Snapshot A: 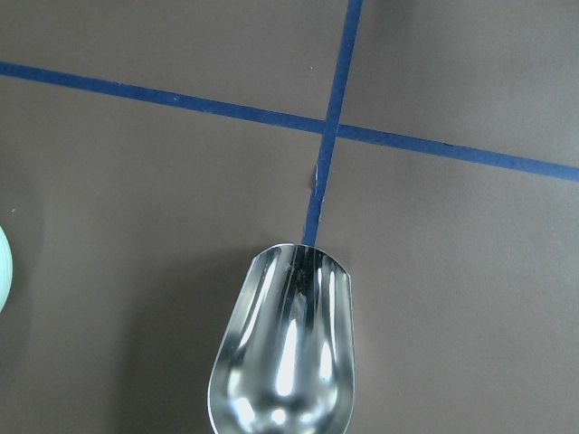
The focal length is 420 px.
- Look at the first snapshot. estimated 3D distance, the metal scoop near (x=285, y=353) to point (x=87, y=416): 0.165 meters
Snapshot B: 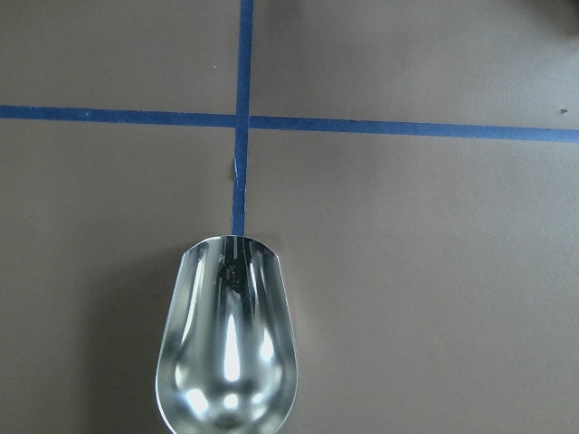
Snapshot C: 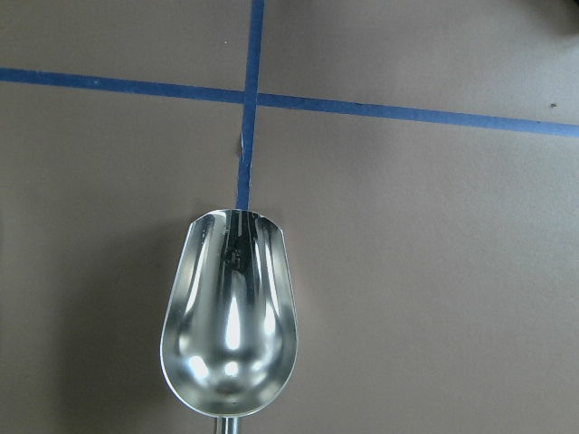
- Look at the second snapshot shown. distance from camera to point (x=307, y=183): 0.330 meters
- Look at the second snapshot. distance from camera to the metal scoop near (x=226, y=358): 0.304 meters
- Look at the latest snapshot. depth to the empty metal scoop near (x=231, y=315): 0.315 meters
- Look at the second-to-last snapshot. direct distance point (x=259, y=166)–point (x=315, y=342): 0.147 meters
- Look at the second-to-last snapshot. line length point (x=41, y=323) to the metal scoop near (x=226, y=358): 0.147 meters
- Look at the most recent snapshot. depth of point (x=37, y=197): 0.319 meters
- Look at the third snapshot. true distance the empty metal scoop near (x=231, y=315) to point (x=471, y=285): 0.205 meters
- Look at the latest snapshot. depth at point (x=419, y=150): 0.349 meters
